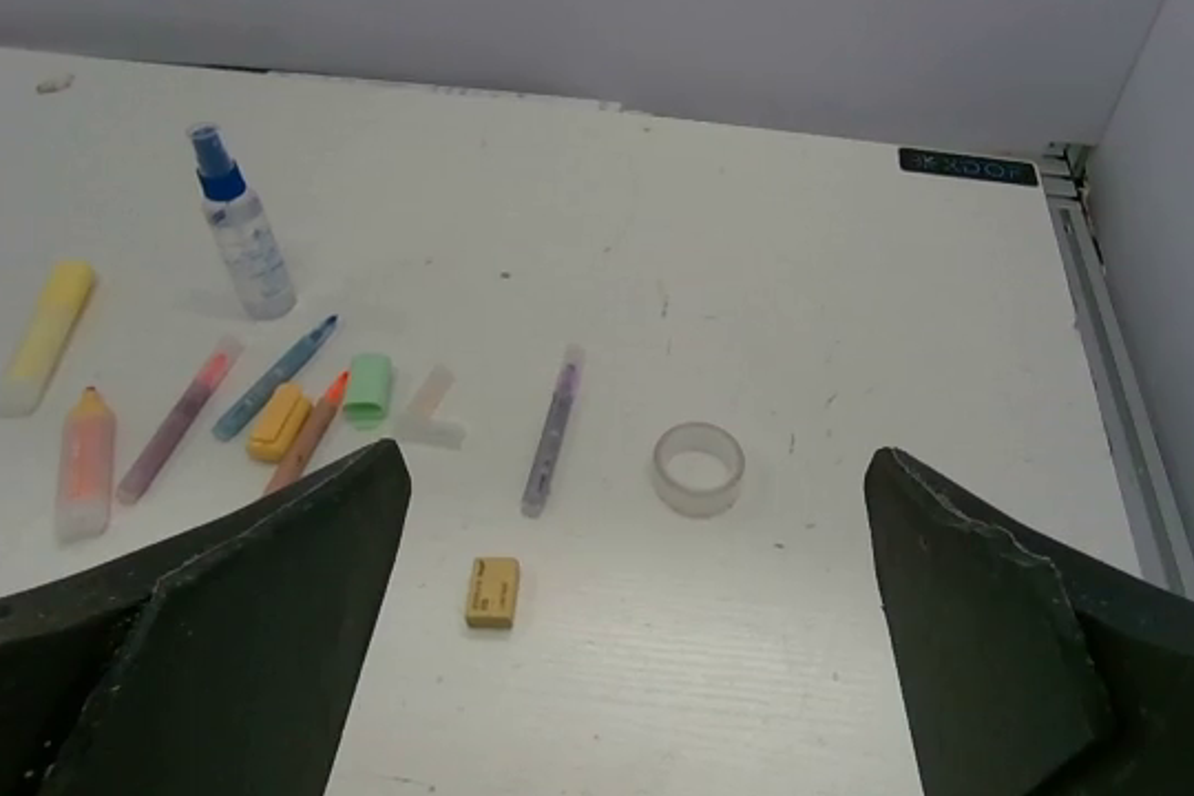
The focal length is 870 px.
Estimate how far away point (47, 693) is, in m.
0.06
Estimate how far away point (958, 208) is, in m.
0.66
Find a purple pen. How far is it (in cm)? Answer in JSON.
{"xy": [162, 445], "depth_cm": 47.6}
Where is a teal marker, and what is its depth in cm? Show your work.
Location: (308, 346)
Opposite edges: (218, 436), (337, 317)
Apparent span = √((337 − 218)² + (436 − 317)²) = 168 px
Real span ≈ 10.3 cm
Depth = focal length × real span / apparent span = 870 × 10.3 / 168 = 53.3 cm
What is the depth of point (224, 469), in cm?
47.5
